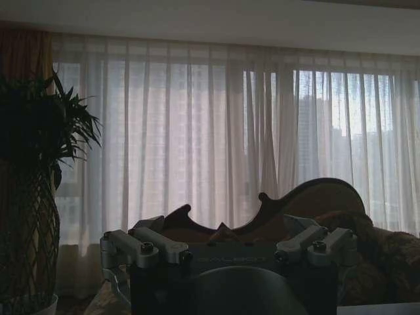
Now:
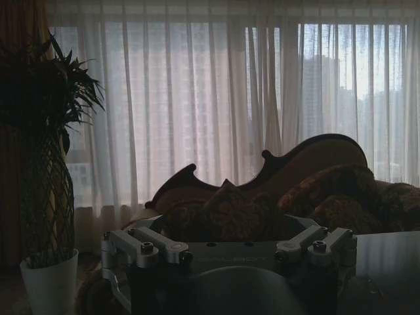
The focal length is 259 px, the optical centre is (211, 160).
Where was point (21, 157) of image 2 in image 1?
[8, 190]
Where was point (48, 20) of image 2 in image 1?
[52, 57]
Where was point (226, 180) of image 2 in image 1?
[222, 223]
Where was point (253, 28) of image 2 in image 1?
[251, 72]
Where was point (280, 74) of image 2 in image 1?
[276, 116]
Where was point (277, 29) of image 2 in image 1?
[274, 74]
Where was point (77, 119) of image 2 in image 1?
[71, 155]
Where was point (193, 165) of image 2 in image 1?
[188, 205]
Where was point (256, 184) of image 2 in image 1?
[252, 228]
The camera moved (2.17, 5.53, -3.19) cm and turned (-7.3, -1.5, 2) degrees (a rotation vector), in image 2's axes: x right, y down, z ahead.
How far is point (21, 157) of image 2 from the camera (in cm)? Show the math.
In image 1: (8, 190)
Lens distortion: small
Without the rotation = (8, 190) rotated by (7.3, 1.5, -2) degrees = (21, 163)
Disparity in y = 163 - 157 = 6 px, too small to triangulate
Depth by eye ≈ 210.7 cm
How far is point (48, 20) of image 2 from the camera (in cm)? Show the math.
In image 1: (52, 57)
Lens distortion: small
Without the rotation = (52, 57) rotated by (7.3, 1.5, -2) degrees = (48, 25)
Disparity in y = 25 - 20 = 5 px, too small to triangulate
Depth by eye ≈ 225.7 cm
